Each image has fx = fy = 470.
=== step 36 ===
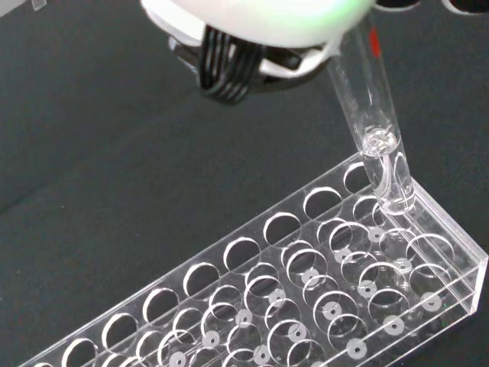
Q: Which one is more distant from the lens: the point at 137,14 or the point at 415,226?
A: point at 137,14
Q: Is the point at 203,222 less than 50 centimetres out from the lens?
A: yes
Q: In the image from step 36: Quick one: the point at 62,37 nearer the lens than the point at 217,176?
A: no
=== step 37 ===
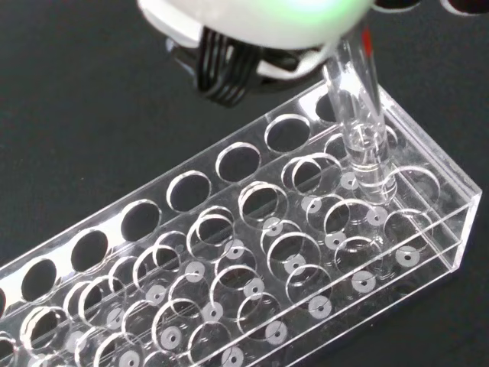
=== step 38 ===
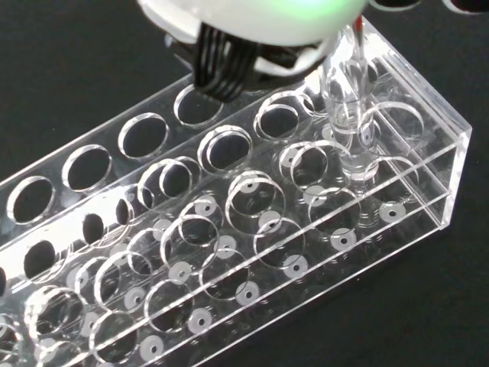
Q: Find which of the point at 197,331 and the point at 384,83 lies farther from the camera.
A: point at 197,331
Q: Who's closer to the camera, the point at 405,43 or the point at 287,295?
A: point at 287,295
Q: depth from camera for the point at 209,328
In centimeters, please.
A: 20.6
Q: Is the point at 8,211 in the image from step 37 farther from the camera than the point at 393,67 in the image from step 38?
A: yes
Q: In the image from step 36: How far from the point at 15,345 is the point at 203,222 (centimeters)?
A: 15.9
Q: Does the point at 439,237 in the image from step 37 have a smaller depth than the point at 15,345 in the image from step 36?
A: yes
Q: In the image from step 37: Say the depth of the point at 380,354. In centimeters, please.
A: 21.2
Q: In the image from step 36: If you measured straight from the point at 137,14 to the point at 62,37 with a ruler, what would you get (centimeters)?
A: 9.5
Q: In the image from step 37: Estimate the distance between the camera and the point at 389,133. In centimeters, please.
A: 18.6
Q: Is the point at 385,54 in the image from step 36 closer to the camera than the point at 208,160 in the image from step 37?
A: no
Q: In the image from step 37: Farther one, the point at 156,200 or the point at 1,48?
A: point at 1,48
